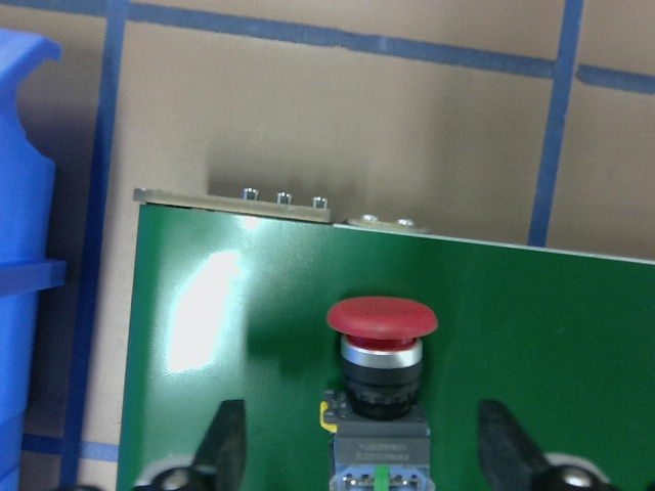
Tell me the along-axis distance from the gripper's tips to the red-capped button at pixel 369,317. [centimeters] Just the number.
2.4

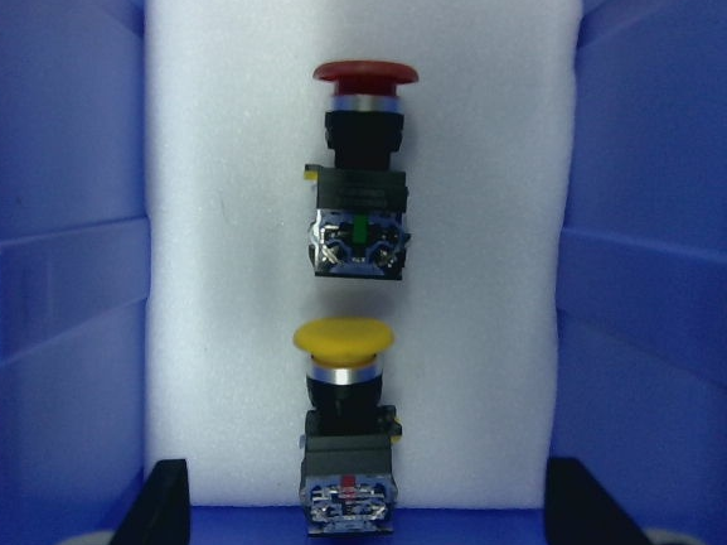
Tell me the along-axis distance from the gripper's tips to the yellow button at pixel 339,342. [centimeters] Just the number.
5.9

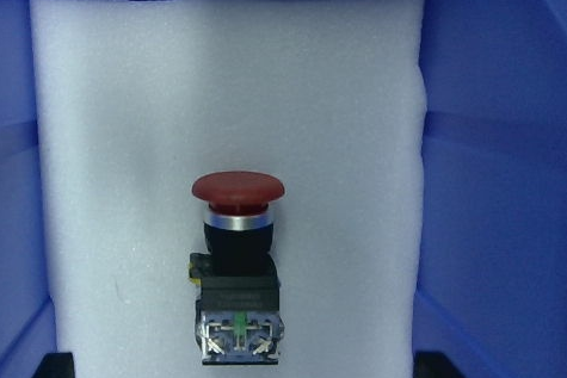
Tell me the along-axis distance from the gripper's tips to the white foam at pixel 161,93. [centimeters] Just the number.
9.4

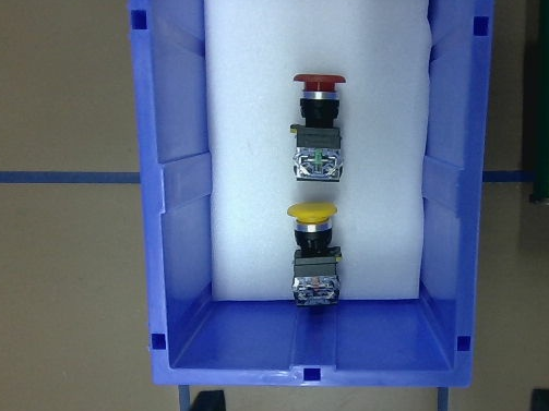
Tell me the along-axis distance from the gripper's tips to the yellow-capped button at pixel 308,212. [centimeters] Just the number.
22.5

